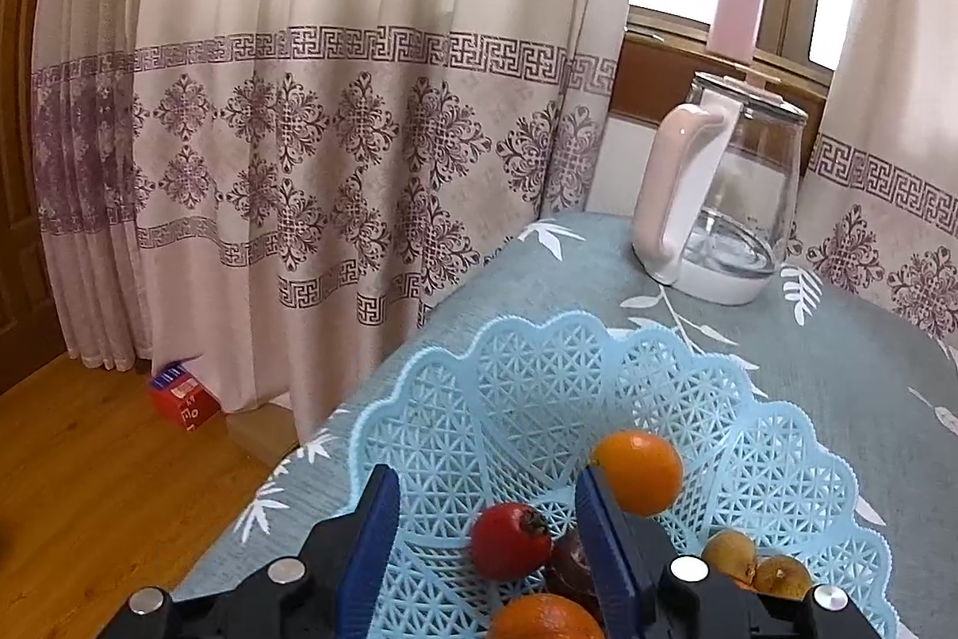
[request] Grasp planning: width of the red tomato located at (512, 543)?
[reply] 0.029 meters
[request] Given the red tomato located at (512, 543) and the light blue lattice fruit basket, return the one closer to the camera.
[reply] the red tomato
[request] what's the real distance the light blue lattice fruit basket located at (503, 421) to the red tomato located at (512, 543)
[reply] 0.059 meters
